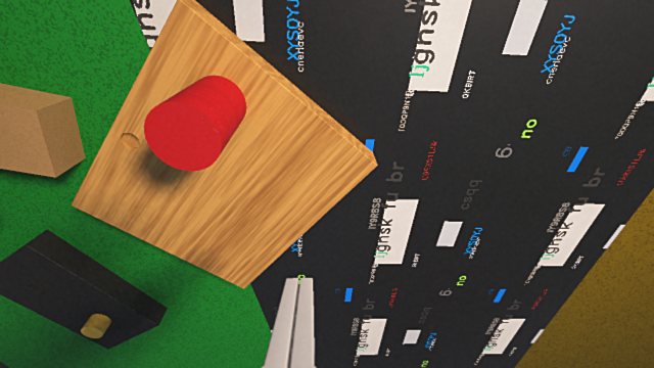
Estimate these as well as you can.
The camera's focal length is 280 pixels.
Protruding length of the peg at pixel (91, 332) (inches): 0.6 in
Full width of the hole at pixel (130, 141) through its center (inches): 0.5 in
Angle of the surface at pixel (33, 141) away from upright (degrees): 90°
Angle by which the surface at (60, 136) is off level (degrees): 90°
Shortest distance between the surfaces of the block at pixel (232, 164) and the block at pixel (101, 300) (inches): 3.1 in
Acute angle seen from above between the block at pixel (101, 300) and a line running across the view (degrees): 58°
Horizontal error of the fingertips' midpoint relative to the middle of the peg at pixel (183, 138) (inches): 3.2 in
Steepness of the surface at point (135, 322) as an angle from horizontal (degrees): 0°
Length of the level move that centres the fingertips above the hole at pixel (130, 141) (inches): 5.5 in
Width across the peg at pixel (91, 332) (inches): 0.9 in
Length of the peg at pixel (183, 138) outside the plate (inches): 2.6 in
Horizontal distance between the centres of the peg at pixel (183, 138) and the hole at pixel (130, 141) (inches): 3.1 in
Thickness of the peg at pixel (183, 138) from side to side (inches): 1.6 in
